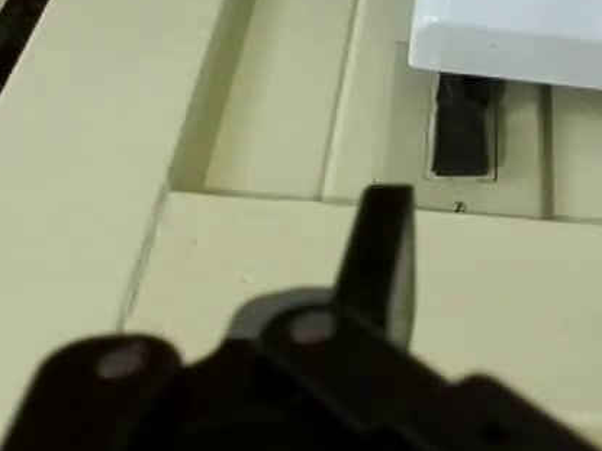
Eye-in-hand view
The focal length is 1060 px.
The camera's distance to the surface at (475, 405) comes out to 10cm.
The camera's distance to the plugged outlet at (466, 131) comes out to 50cm.
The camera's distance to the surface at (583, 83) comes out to 50cm.
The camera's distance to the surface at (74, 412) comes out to 11cm.
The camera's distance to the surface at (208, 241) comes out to 46cm.
